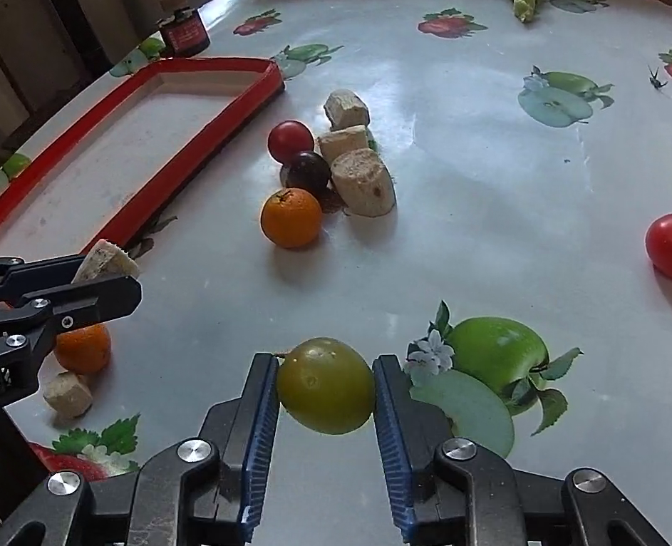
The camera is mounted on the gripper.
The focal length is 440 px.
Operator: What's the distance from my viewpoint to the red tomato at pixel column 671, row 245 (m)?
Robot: approx. 0.174 metres
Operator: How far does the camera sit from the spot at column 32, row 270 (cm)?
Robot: approx. 16.0 centimetres
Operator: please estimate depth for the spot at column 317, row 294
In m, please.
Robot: approx. 0.232 metres
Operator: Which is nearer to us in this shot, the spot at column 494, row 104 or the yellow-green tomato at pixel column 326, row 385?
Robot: the yellow-green tomato at pixel column 326, row 385
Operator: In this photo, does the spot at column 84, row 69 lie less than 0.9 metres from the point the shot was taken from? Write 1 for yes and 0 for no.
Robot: 0
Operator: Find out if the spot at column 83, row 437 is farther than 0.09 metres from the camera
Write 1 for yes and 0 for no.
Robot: 1
